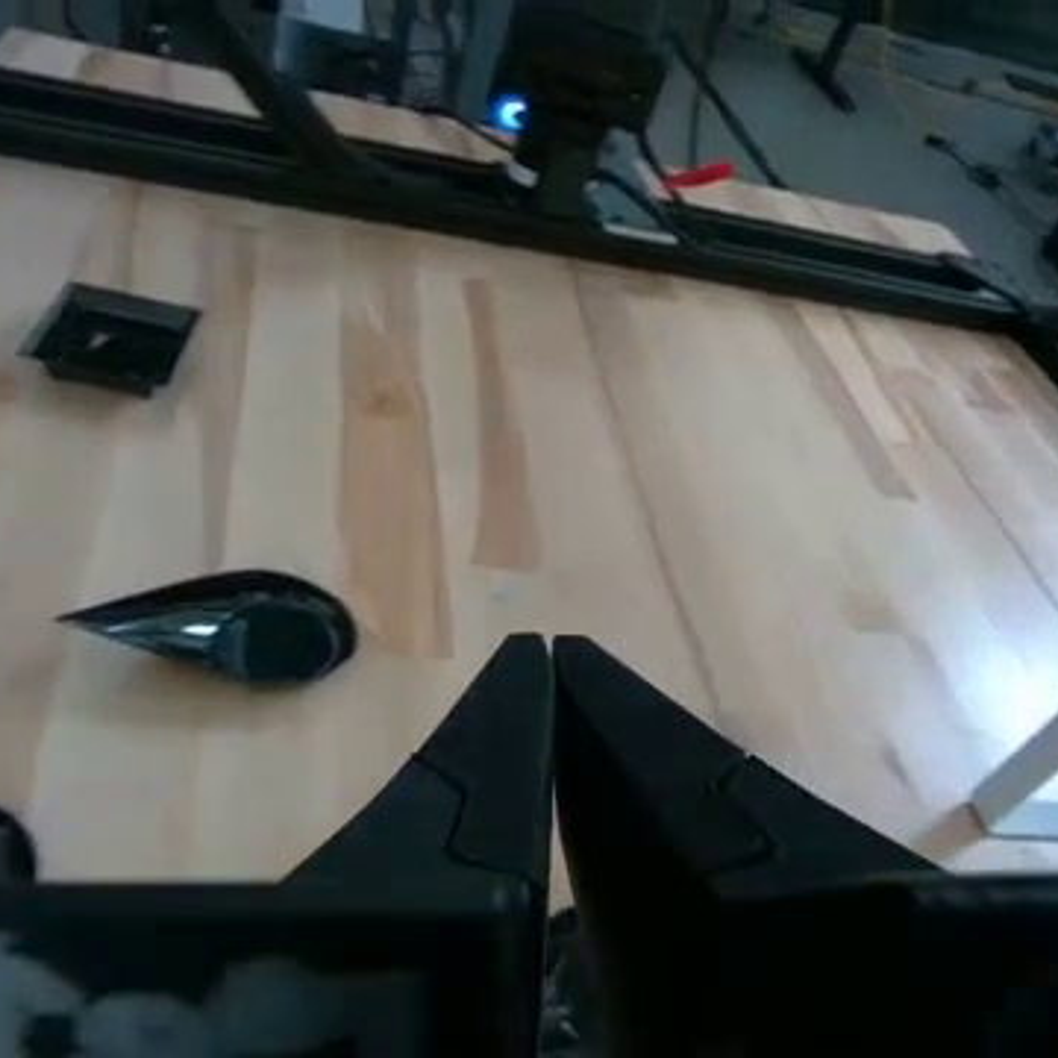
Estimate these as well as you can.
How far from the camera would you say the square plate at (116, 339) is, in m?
0.419 m.
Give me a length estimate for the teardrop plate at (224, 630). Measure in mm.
92 mm.
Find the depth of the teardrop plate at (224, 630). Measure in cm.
31.7 cm.
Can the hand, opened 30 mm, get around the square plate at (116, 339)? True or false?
False.
